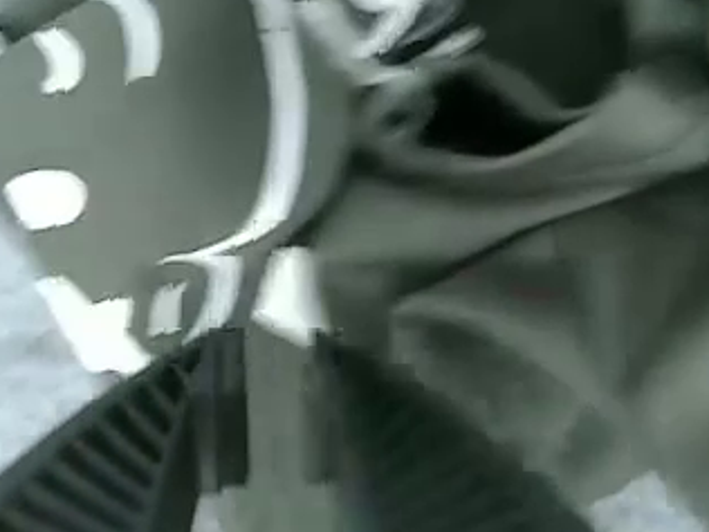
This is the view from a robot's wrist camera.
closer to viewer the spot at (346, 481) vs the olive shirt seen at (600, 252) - the spot at (346, 481)
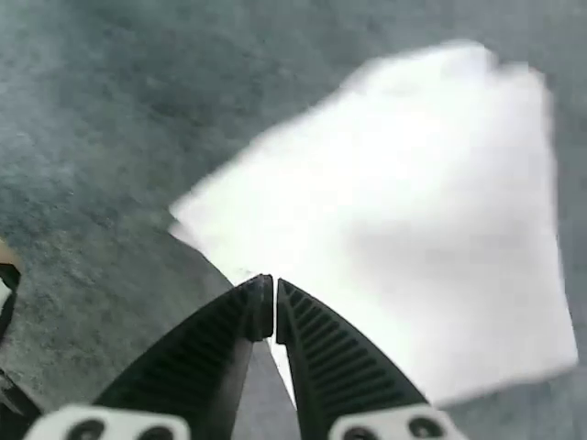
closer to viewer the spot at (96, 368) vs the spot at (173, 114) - the spot at (173, 114)
